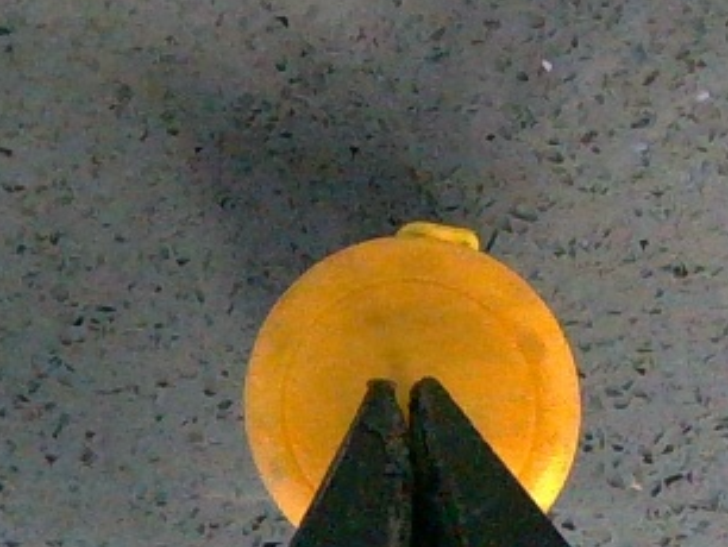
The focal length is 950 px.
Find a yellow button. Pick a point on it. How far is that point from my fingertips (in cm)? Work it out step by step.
Where the fingertips would meet: pixel (403, 409), depth ≈ 10.0 cm
Yellow button: pixel (410, 305), depth ≈ 10.3 cm
Ahead = object depth − fingertip depth = 10.3 − 10.0 = 0.3 cm
Right of the fingertips ≈ 0.1 cm
Down from the fingertips ≈ -1.1 cm
Distance = √(ahead² + right² + down²) = √(0.3² + 0.1² + (-1.1)²) = 1.1 cm
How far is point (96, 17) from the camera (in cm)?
18.2
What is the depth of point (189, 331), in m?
0.174
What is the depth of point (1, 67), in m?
0.182
